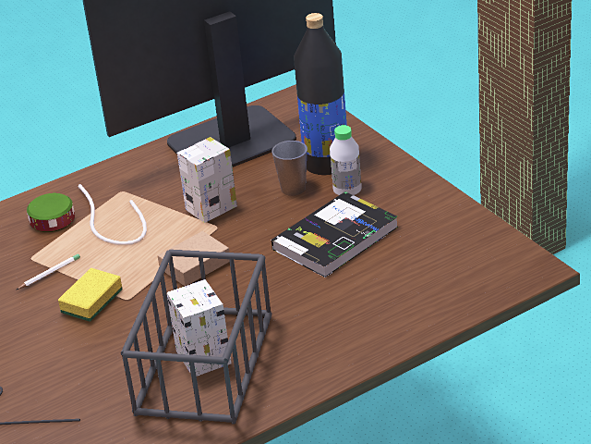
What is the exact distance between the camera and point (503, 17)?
3564 millimetres

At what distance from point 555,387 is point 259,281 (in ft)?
3.791

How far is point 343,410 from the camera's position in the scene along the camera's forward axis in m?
3.484

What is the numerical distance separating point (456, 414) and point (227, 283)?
1.035 m

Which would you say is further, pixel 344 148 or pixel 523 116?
pixel 523 116

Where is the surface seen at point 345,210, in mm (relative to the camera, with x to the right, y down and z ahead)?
(90, -21, 2699)

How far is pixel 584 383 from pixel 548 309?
28.4cm

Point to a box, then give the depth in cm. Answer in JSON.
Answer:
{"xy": [207, 179], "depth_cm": 269.8}

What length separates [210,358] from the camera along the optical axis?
7.313ft

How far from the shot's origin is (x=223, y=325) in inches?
93.11

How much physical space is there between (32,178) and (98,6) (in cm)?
182.1

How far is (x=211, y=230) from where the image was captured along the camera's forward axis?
271.7 centimetres

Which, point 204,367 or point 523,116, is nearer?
point 204,367

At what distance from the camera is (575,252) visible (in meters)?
3.901

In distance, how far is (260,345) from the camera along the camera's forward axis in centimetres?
243.0

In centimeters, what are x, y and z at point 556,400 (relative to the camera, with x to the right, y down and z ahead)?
(60.0, 40.9, 345.2)

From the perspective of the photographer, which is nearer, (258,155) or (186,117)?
(258,155)

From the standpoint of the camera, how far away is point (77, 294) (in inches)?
100.17
